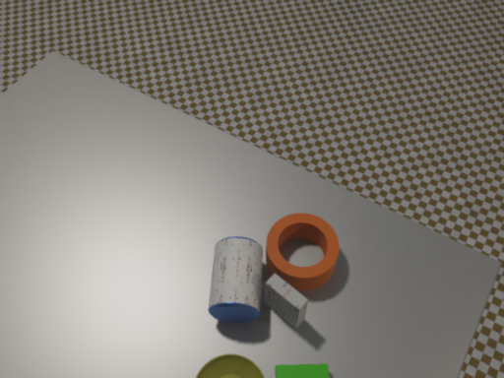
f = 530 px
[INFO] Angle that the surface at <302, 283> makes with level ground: 90 degrees
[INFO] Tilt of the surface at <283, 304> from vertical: 1 degree
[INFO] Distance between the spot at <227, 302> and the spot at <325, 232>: 19.2 cm
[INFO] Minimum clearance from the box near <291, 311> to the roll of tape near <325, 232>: 2.0 cm
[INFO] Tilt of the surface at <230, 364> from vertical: 45 degrees
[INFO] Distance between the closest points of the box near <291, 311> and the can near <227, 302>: 0.6 cm
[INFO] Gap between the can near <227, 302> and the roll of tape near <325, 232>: 0.5 cm
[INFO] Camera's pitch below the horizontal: 56 degrees
